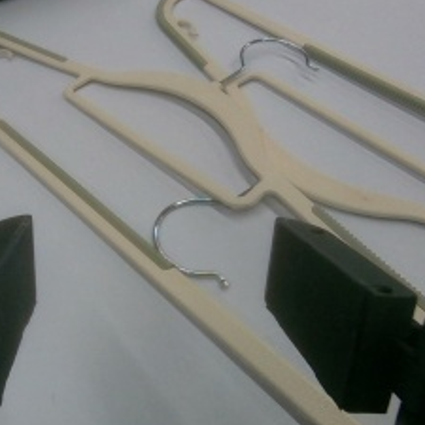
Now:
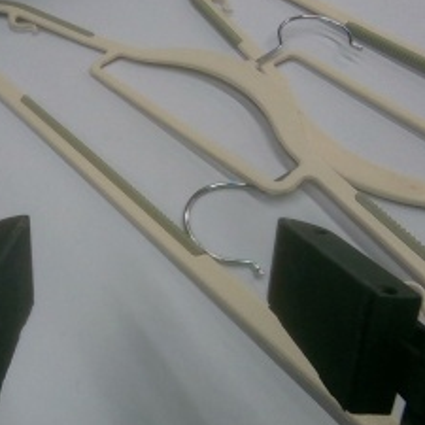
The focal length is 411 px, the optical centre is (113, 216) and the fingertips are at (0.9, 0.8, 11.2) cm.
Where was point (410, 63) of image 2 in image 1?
[362, 81]
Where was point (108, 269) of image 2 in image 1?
[82, 285]
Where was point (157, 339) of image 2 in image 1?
[130, 350]
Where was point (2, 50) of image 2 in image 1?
out of view
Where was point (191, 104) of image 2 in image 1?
[160, 125]
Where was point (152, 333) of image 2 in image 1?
[124, 345]
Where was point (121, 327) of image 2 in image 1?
[96, 341]
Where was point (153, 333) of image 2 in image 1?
[126, 345]
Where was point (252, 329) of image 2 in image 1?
[218, 338]
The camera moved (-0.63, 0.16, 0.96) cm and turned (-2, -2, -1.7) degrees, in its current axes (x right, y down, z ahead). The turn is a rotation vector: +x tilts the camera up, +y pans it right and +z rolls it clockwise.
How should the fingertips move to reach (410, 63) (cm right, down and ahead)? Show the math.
Match in image 1: (362, 81)
Lens distortion: small
Corrected for the turn = (362, 81) rotated by (2, 2, 1.7) degrees = (390, 70)
Disparity in x = 390 - 410 = -20 px
Pixels from centre = 390 - 113 = 277 px
Depth = (focal length * move right - pixels from centre * move ahead) / disparity = (411 * (-0.63) - 277 * 0.96) / (-20) = (-258.93 - 265.92) / (-20) = -524.85 / (-20) = 26.2 cm
Right of the camera: about 19.2 cm
Down from the camera: about -9.9 cm
From the fingertips = (right, down, depth) - fingertips = (19.2, -9.9, 26.2) - (0.9, 0.8, 11.2) = (18.3, -10.7, 15.0) cm
Would the fingertips close on that exact spot? no
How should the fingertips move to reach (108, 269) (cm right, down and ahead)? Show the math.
Match in image 1: (82, 285)
Lens distortion: small
Corrected for the turn = (82, 285) rotated by (2, 2, 1.7) degrees = (95, 269)
Disparity in x = 95 - 108 = -13 px
Pixels from centre = 95 - 113 = -18 px
Depth = (focal length * move right - pixels from centre * move ahead) / disparity = (411 * (-0.63) - (-18) * 0.96) / (-13) = (-258.93 - (-17.28)) / (-13) = -241.65 / (-13) = 18.6 cm
Right of the camera = (x - centre x) * depth / focal length = (108 - 113) * 18.6 / 411 = -0.2 cm
Down from the camera = (y - centre y) * depth / focal length = (269 - 216) * 18.6 / 411 = 2.4 cm
From the fingertips = (right, down, depth) - fingertips = (-0.2, 2.4, 18.6) - (0.9, 0.8, 11.2) = (-1.1, 1.6, 7.4) cm
Would the fingertips close on that exact spot? no
